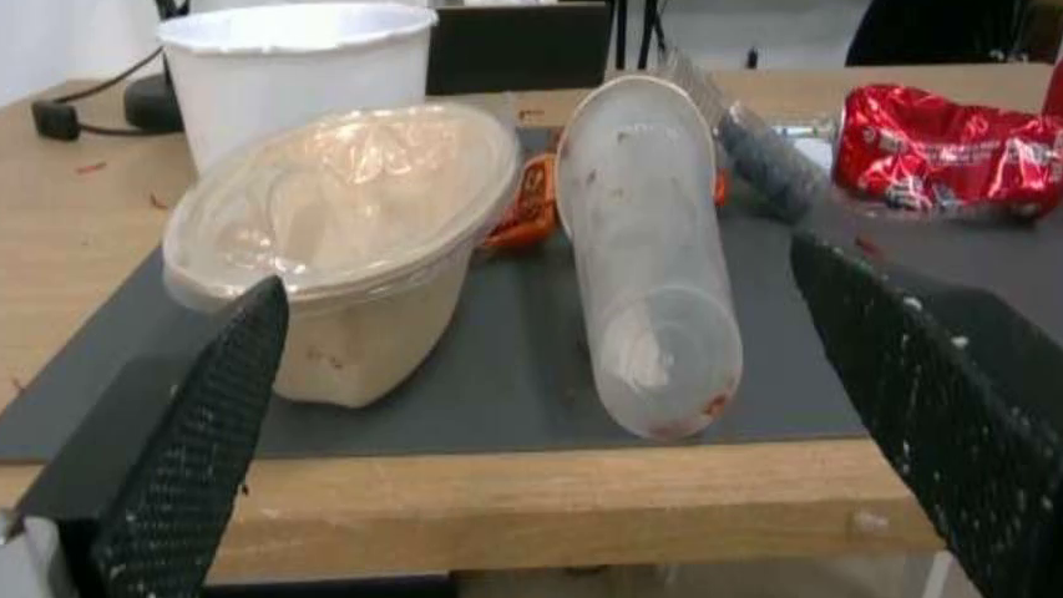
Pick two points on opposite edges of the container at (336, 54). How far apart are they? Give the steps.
Real span: about 18.7 cm
Opposite edges: (178, 98), (430, 28)
Span in the image = sqrt((430 - 178)^2 + (98 - 28)^2) = 262 px
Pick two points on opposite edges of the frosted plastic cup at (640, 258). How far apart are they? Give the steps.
Real span: about 5.9 cm
Opposite edges: (577, 268), (720, 247)
Span in the image = sqrt((720 - 577)^2 + (268 - 247)^2) = 145 px
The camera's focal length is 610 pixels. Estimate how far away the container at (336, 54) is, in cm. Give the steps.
Distance from the camera = focal length * real span / span in the image = 610 * 18.7 / 262 = 43.5 cm
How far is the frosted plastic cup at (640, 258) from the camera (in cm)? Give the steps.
Distance from the camera = focal length * real span / span in the image = 610 * 5.9 / 145 = 24.8 cm
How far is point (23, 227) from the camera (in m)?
0.430
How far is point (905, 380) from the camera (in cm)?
8.7
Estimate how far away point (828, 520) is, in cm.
21.4
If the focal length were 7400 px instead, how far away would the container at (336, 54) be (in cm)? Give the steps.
Distance from the camera = focal length * real span / span in the image = 7400 * 18.7 / 262 = 528.2 cm
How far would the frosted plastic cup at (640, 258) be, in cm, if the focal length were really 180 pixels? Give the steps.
Distance from the camera = focal length * real span / span in the image = 180 * 5.9 / 145 = 7.3 cm
